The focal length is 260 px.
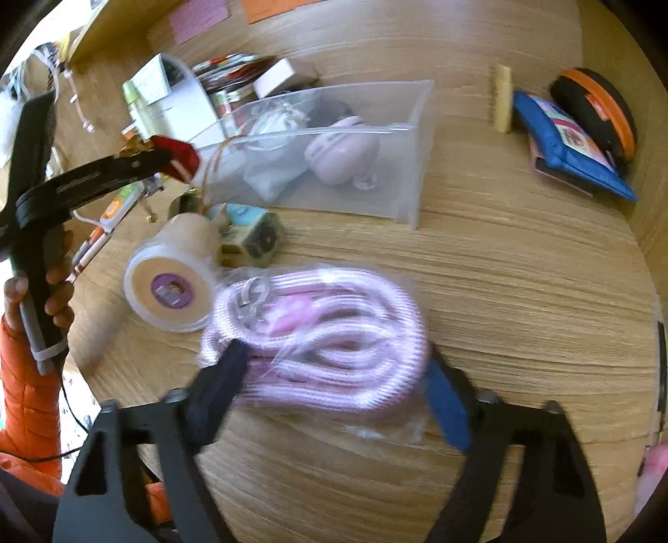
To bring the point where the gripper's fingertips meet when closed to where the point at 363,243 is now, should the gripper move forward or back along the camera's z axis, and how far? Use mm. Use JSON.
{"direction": "forward", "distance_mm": 49}

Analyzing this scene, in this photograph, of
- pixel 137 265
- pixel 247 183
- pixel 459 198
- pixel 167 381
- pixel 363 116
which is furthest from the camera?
pixel 363 116

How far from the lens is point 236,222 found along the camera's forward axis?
0.210 meters

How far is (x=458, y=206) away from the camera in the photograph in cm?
18.3

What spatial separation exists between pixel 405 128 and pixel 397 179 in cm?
3.7

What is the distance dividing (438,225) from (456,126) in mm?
222

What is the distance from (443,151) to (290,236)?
0.631ft

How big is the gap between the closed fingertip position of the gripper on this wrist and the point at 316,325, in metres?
0.021

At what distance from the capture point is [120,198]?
1.108 ft

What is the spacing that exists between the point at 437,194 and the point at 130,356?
29.2cm

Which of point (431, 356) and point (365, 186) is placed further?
point (365, 186)

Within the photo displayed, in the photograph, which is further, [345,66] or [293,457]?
[345,66]

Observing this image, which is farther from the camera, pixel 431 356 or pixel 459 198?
pixel 459 198

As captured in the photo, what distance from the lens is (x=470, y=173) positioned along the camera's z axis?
20.7 centimetres

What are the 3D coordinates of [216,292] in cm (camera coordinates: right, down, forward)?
(-6.8, 0.9, 14.4)

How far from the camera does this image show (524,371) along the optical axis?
10.0 cm

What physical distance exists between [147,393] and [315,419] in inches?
4.94

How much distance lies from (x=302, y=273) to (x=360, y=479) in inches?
4.12

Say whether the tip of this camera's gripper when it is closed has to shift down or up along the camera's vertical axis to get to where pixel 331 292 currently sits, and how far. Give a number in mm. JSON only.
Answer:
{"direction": "up", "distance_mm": 29}

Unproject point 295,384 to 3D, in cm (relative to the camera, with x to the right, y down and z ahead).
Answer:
(-1.5, 4.5, 10.2)

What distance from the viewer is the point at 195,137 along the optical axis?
0.244 meters

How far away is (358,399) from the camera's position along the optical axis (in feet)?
0.301

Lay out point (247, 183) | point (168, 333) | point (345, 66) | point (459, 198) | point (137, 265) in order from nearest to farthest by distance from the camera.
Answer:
point (137, 265) < point (168, 333) < point (459, 198) < point (247, 183) < point (345, 66)

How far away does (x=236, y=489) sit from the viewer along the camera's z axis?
0.305ft

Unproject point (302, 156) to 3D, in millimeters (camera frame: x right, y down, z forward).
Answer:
(-19, -84, 165)

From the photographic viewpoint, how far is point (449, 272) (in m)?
0.148

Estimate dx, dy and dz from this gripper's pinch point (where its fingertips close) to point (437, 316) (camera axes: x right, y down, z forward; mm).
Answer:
(58, -15, 4)
